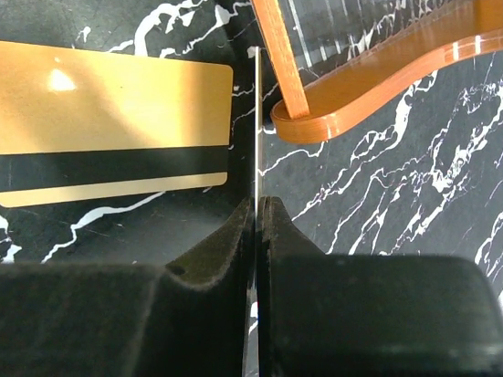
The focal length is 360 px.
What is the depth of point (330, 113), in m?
0.144
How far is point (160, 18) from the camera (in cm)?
13.5
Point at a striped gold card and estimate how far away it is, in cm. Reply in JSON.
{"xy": [89, 125], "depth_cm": 12.9}
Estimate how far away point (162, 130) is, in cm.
14.5
